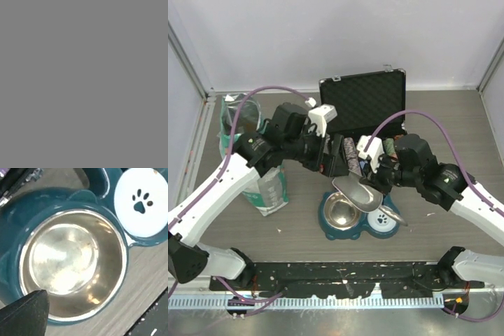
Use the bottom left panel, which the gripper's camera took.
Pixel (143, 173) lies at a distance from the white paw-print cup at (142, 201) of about 4 cm.
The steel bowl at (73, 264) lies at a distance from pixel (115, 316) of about 11 cm.
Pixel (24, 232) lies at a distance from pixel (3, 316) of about 19 cm.
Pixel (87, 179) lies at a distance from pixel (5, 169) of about 11 cm.
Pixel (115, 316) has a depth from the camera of 42 cm.
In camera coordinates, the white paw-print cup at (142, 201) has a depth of 40 cm.
